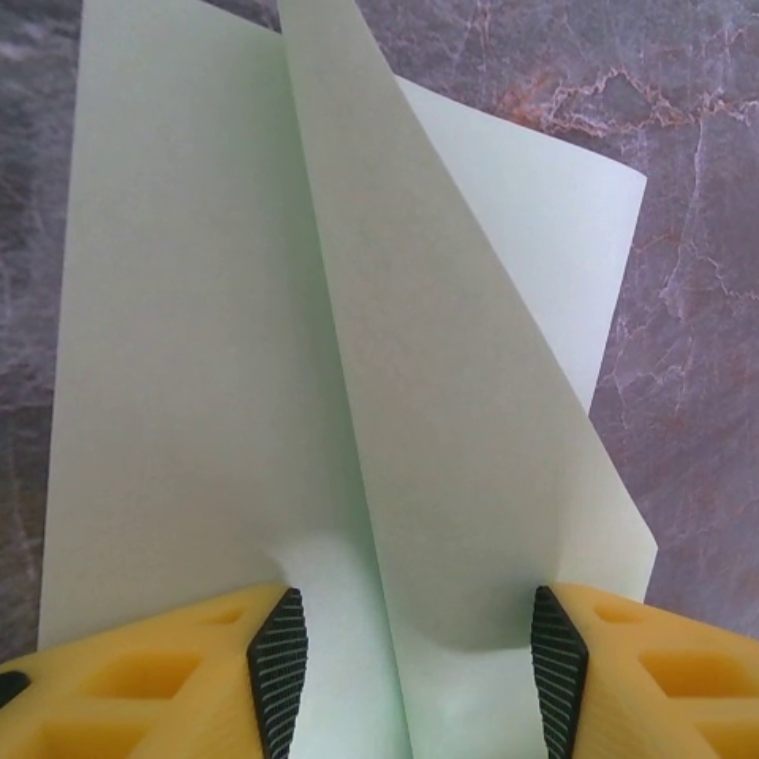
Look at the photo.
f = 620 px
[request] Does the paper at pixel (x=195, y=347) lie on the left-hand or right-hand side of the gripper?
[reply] Left.
